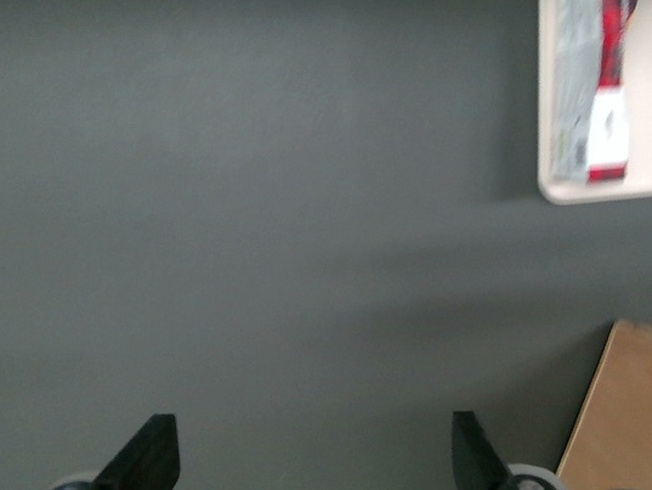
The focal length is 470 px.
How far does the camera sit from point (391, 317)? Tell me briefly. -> Close to 0.609 meters.
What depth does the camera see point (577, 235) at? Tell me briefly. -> Depth: 0.585 meters.
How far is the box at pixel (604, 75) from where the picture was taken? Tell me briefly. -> Approximately 0.450 meters.
